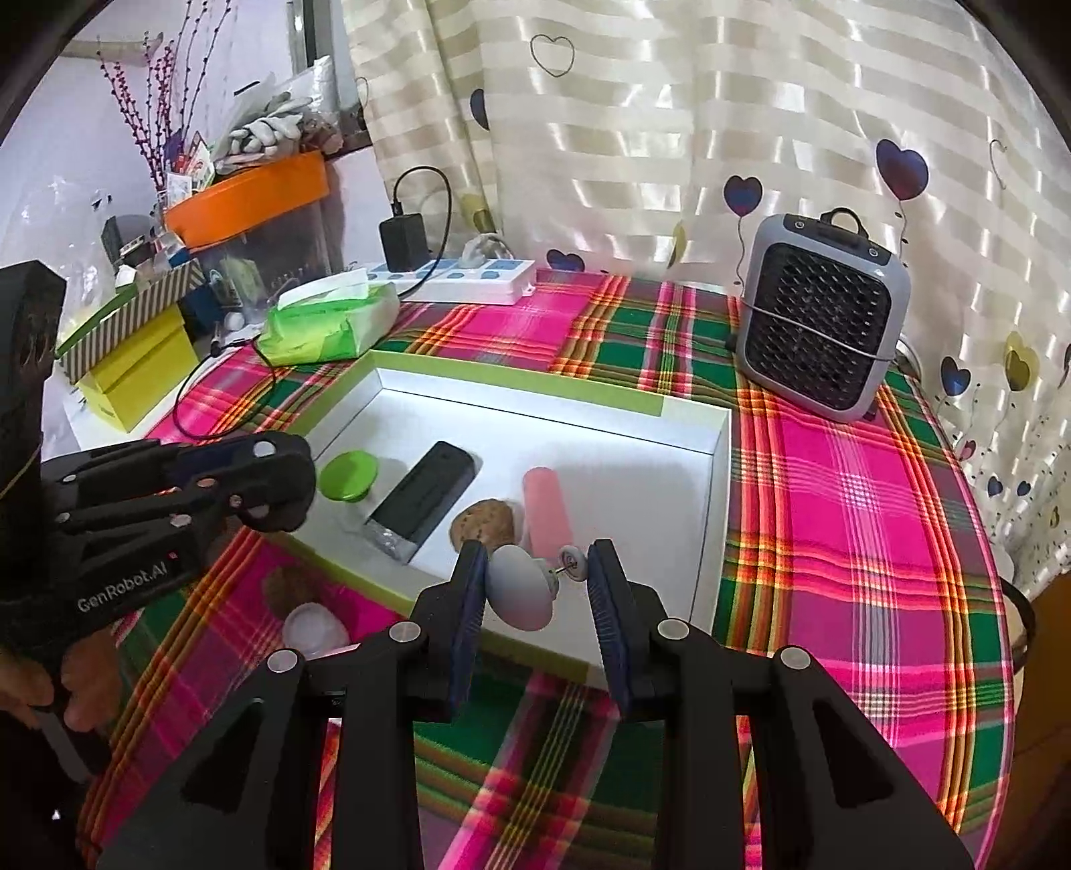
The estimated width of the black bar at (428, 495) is 2.8 cm.
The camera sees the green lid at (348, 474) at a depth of 19.4 cm.
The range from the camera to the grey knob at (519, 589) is 10.5 cm.
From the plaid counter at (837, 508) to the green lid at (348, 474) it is 27.3 cm.
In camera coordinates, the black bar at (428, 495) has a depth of 19.8 cm.
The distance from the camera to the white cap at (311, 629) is 14.6 cm.
